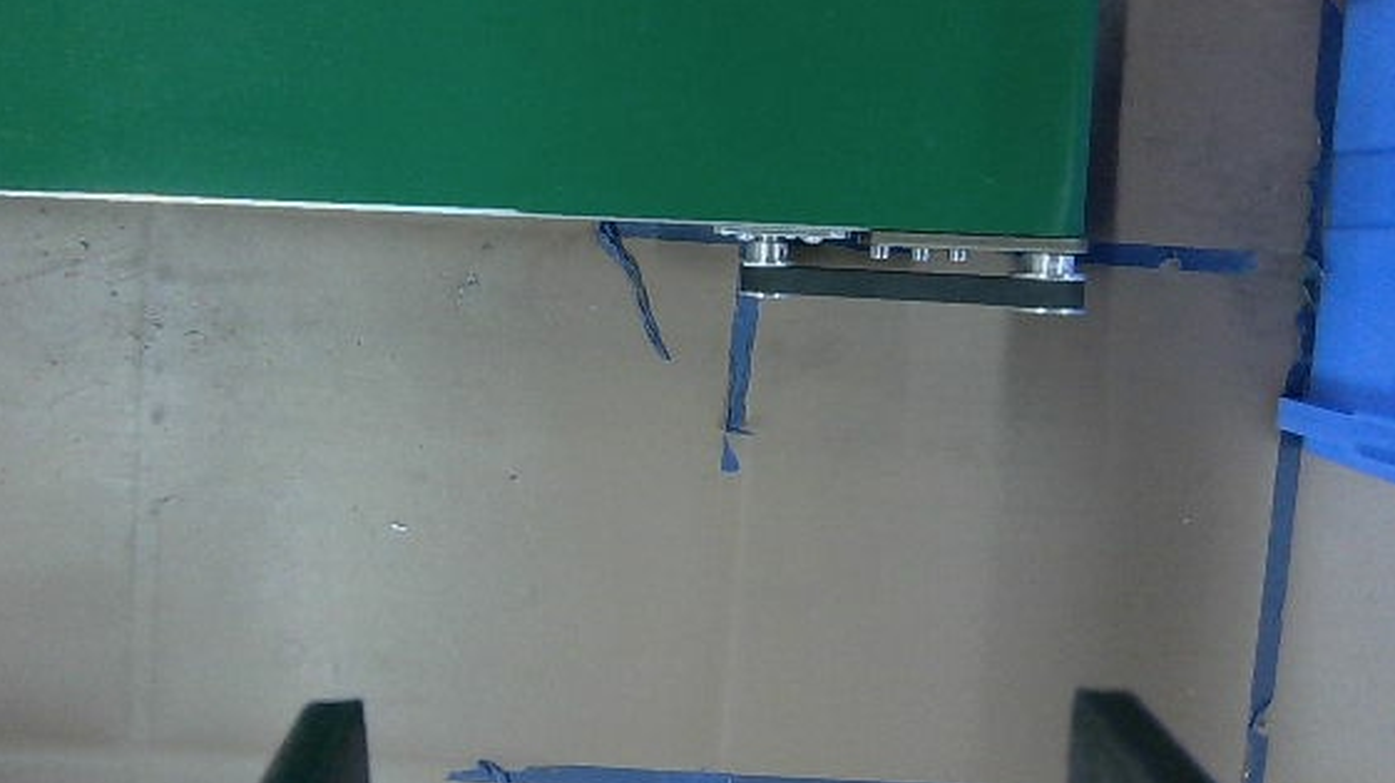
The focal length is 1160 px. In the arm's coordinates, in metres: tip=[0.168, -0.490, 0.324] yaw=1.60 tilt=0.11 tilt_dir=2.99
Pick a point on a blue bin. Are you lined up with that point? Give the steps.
Blue bin: at (1353, 418)
Spot straight below the gripper: (644, 437)
Offset right in the picture ≈ 0.269 m
Offset up in the picture ≈ 0.006 m
Picture right, in the arm's axes = (cos(yaw), sin(yaw)) = (cos(1.60), sin(1.60)) = (-0.029, 1.000)
Picture up, in the arm's axes = (-sin(yaw), cos(yaw)) = (-1.000, -0.029)
Move = offset right × picture right + offset up × picture up = 0.269 × (-0.029, 1.000) + 0.006 × (-1.000, -0.029) = (-0.014, 0.269) m
New position = tip + move = (0.168, -0.490) + (-0.014, 0.269) = (0.154, -0.221) m
Distance to move = √((-0.014)² + 0.269²) = 0.269 m
Lined up (within 0.02 m)? 0.269 ≥ 0.02, so no
